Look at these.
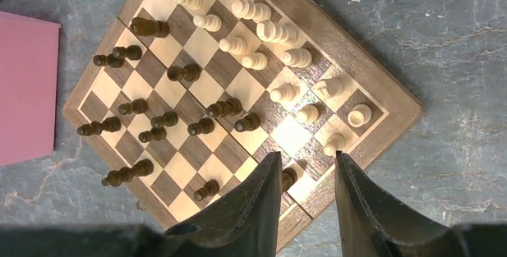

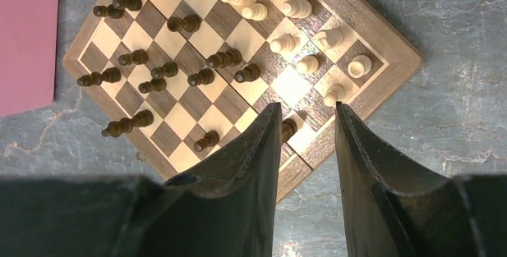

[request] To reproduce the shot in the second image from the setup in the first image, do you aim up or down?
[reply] down
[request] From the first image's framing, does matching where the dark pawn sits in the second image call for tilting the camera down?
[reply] yes
